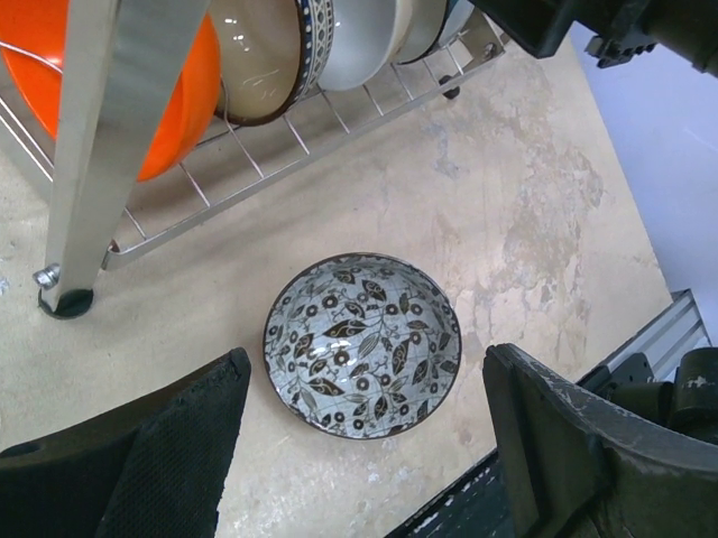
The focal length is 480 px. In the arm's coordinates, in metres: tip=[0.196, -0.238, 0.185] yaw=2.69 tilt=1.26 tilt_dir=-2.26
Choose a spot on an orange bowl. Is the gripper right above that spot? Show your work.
Orange bowl: pixel (28, 21)
Spot straight below the gripper: (208, 399)
Error right in the picture ~ -0.119 m
Error up in the picture ~ 0.154 m
Picture right, in the arm's axes = (cos(yaw), sin(yaw)) = (cos(2.69), sin(2.69)) = (-0.900, 0.436)
Picture up, in the arm's axes = (-sin(yaw), cos(yaw)) = (-0.436, -0.900)
Move = error right * picture right + error up * picture up = -0.119 * (-0.900, 0.436) + 0.154 * (-0.436, -0.900) = (0.040, -0.190) m
Goal = tip + move = (0.196, -0.238) + (0.040, -0.190) = (0.236, -0.428) m
Distance to move = sqrt(0.040**2 + (-0.190)**2) = 0.194 m
Lined up (within 0.02 m)? 0.194 >= 0.02, so no
